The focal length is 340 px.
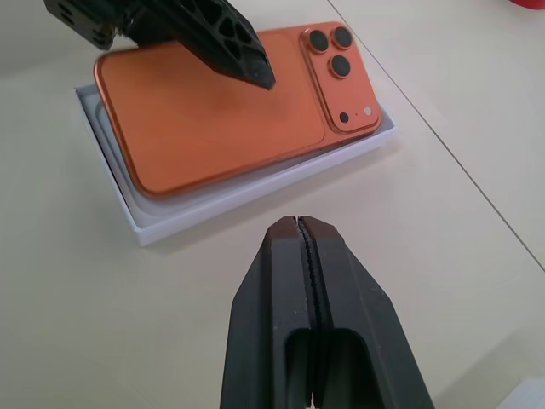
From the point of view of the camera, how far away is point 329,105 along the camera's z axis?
203mm

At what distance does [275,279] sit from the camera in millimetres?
67

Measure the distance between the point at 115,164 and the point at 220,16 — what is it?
0.089 metres

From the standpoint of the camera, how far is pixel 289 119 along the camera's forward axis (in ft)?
0.624

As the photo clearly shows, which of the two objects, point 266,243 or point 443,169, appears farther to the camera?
point 443,169

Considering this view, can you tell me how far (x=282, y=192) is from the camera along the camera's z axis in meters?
0.206

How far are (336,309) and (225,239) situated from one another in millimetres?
129

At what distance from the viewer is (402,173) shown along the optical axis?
0.240 metres

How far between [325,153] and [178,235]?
101 mm

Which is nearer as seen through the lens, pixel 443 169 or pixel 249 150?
pixel 249 150

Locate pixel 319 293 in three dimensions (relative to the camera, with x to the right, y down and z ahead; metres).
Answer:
(0.010, 0.017, 0.066)

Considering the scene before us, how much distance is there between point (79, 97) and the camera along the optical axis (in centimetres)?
18.1

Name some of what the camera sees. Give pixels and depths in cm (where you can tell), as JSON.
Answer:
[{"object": "phone", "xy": [223, 115]}, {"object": "white box", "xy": [223, 198], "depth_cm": 17.9}]

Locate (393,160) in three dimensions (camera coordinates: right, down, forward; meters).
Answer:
(0.092, -0.032, 0.244)

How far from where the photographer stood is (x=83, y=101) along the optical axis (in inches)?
7.17

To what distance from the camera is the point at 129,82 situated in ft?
0.507

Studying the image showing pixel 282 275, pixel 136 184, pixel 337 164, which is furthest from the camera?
pixel 337 164

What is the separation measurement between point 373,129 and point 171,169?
5.27 inches
